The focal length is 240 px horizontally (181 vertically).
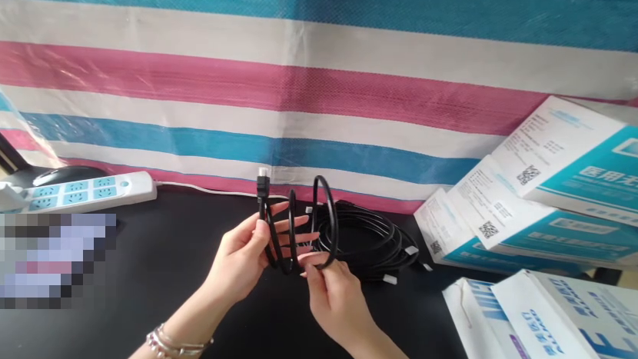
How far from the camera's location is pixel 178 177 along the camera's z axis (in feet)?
1.54

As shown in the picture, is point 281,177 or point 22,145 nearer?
point 281,177

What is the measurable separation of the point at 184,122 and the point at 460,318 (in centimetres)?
52.5

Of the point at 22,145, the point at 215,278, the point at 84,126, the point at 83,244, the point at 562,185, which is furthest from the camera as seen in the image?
the point at 22,145

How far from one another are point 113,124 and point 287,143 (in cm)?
29.4

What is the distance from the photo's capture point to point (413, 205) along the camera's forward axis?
0.53 m

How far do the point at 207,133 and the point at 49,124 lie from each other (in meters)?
0.28

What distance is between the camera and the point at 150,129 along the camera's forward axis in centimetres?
36.4

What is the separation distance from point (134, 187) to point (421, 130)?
0.50 m

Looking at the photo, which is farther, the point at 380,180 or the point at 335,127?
the point at 380,180

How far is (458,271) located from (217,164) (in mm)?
479

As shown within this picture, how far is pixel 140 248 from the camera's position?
374mm

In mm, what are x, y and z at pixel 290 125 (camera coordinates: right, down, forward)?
(-45, -111, 368)

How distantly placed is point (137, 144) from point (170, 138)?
7.2cm

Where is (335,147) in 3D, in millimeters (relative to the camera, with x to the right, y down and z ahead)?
(24, -71, 411)

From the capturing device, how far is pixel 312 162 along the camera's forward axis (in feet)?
1.41

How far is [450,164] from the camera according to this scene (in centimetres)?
43.2

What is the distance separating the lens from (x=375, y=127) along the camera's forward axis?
38.2 cm

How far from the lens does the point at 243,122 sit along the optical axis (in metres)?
0.35

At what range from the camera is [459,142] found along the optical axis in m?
0.40

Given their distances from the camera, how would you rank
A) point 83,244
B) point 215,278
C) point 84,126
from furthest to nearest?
point 84,126
point 83,244
point 215,278

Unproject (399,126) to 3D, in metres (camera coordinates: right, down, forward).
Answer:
(0.115, -0.104, 0.381)
